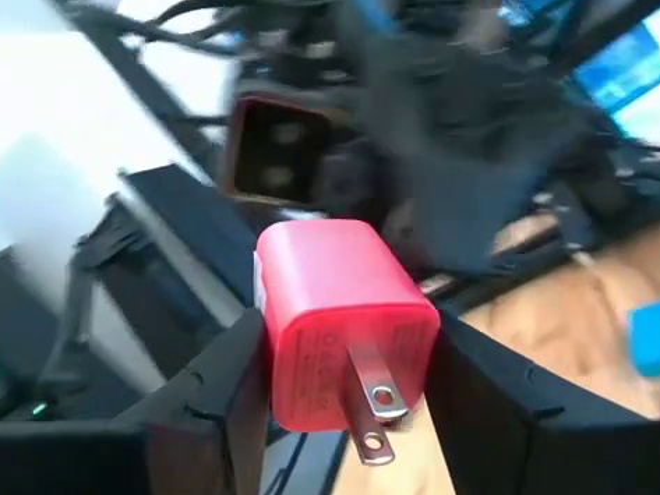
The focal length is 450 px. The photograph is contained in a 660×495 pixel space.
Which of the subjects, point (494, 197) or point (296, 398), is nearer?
point (296, 398)

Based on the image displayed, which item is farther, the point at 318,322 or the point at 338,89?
the point at 338,89

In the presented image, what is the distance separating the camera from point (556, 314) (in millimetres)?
472

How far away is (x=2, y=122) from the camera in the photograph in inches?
101.35

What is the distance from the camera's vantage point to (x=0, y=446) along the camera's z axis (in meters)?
0.033

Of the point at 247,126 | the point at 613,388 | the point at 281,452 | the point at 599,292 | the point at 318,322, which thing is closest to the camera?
the point at 318,322

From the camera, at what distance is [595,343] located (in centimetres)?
40.2

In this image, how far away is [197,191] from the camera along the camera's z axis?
2.914 metres

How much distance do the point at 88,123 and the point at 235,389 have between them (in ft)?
10.131

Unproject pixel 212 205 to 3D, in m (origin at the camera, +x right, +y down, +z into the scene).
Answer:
(-0.765, -0.272, 2.914)

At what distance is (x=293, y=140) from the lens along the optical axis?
17.6cm

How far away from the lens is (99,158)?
2.694m

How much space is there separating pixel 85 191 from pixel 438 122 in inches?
117.08

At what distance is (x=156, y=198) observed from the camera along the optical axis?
262.4cm

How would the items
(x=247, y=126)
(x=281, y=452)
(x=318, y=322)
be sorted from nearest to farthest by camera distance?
(x=318, y=322), (x=247, y=126), (x=281, y=452)

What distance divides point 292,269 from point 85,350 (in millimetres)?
514

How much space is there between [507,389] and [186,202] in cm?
286.4

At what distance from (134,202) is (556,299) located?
2.574m

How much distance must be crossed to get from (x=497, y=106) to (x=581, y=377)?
0.332 metres

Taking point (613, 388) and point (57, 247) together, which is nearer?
point (613, 388)

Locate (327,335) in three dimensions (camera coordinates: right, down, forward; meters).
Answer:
(-0.001, 0.016, 0.081)

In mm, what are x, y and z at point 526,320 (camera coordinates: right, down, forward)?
(211, 78, 496)

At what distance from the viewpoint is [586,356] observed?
15.60 inches
